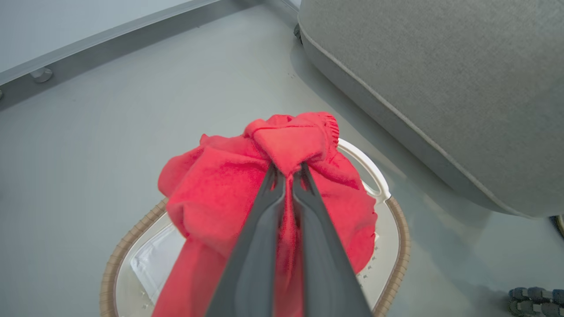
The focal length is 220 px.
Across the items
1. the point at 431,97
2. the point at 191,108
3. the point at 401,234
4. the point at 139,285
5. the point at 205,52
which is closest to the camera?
the point at 139,285

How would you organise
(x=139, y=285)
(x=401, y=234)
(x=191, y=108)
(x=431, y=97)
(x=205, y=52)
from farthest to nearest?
(x=205, y=52), (x=191, y=108), (x=431, y=97), (x=401, y=234), (x=139, y=285)

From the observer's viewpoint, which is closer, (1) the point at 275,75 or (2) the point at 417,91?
(2) the point at 417,91

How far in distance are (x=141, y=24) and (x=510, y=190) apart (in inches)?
28.28

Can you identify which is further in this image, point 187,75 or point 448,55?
point 187,75

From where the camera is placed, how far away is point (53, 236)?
1.011 ft

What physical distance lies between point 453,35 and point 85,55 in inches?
26.71

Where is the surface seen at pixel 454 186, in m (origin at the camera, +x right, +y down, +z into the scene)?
(0.320, 0.066, 0.393)

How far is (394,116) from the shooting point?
1.244ft

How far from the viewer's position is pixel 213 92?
46.3cm

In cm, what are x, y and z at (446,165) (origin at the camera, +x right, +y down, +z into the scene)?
(28.0, 2.4, 36.1)

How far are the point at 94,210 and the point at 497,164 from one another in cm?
61.6

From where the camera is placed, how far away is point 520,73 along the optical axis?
22.5 cm

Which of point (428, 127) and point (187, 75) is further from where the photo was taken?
point (187, 75)

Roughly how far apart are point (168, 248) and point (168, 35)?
0.498m

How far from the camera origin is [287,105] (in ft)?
1.570

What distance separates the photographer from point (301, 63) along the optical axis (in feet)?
1.771

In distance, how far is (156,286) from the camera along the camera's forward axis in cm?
22.7

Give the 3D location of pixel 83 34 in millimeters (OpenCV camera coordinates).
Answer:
(-365, -214, 370)

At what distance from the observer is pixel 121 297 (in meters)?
0.188

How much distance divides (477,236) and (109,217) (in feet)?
2.233

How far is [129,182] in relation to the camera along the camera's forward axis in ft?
1.181

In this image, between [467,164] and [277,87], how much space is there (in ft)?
1.256
